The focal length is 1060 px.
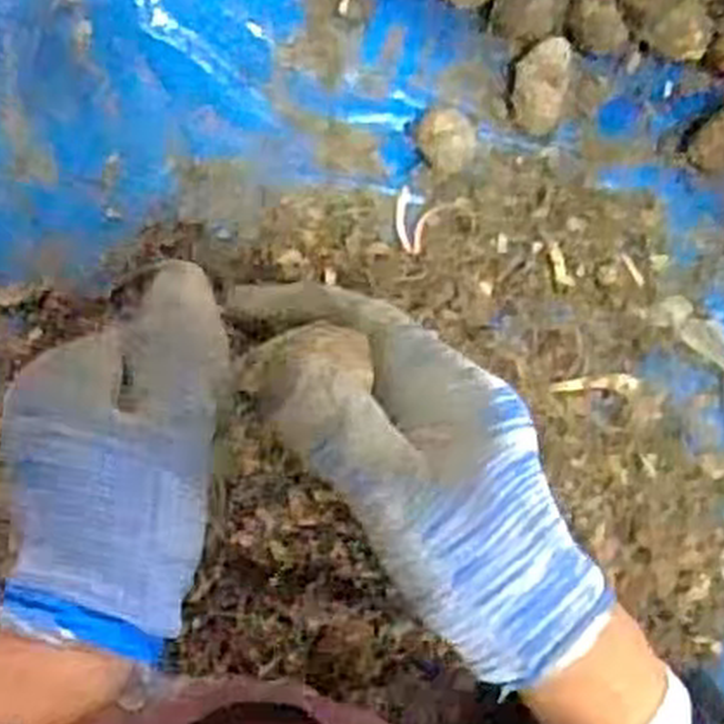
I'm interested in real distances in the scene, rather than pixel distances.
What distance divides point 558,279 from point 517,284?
1.05 inches

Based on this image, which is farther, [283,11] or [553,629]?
[283,11]

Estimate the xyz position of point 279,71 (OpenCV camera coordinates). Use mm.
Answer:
(-48, -169, 634)

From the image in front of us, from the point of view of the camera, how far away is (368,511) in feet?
1.12

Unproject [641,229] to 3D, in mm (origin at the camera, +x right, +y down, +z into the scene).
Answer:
(169, -80, 656)

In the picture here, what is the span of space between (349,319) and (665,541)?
32.4cm

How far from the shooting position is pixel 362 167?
0.63m

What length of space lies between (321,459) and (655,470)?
1.127ft

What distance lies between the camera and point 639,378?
63.6 cm

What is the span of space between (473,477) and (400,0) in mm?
399

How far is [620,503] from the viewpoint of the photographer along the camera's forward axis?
60.5 centimetres

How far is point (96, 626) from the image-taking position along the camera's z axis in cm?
32.7

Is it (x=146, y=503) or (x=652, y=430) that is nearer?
(x=146, y=503)

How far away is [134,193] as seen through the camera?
0.60 m

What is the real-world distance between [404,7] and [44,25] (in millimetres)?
210

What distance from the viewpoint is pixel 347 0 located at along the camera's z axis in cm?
64.7

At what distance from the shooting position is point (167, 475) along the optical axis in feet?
1.10

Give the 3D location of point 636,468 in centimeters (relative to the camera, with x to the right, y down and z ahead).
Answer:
(15.9, 6.2, 61.8)

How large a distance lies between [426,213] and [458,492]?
12.35 inches

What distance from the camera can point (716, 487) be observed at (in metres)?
0.64

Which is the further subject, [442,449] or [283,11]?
[283,11]
